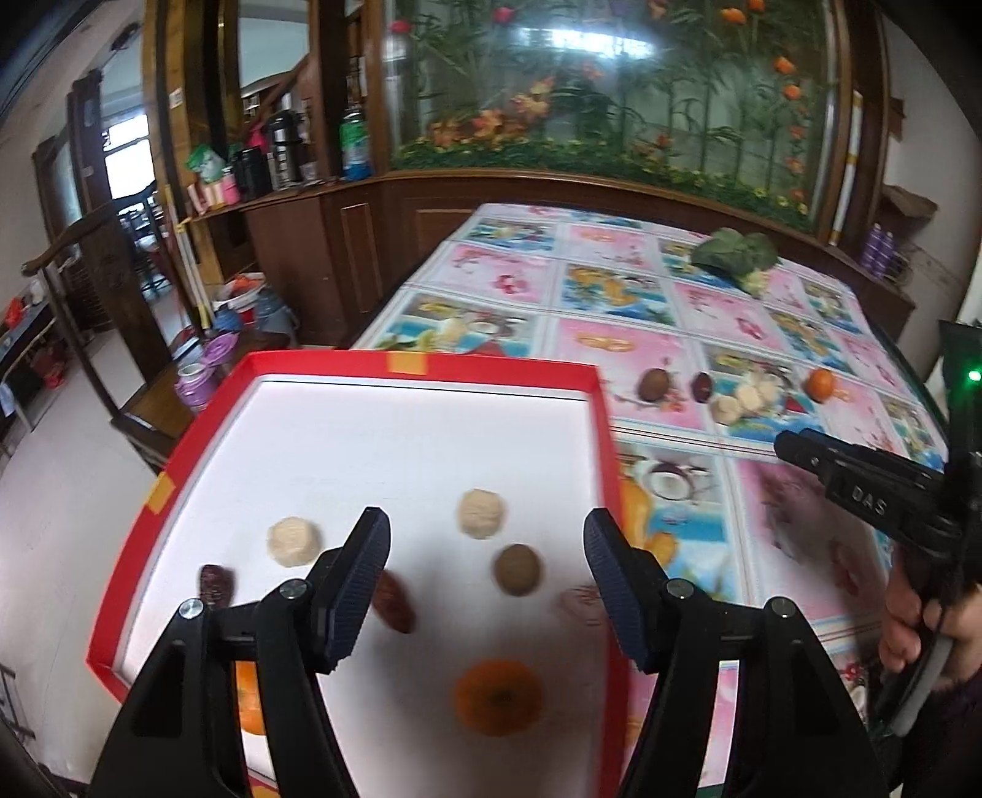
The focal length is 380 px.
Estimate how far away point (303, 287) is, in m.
1.423
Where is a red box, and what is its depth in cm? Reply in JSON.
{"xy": [599, 420], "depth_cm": 21.2}
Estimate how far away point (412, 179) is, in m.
1.175
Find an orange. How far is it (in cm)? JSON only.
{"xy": [499, 697], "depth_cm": 10.4}
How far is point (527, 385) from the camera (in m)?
0.245
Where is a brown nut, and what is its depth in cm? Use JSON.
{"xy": [517, 569], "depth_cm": 14.8}
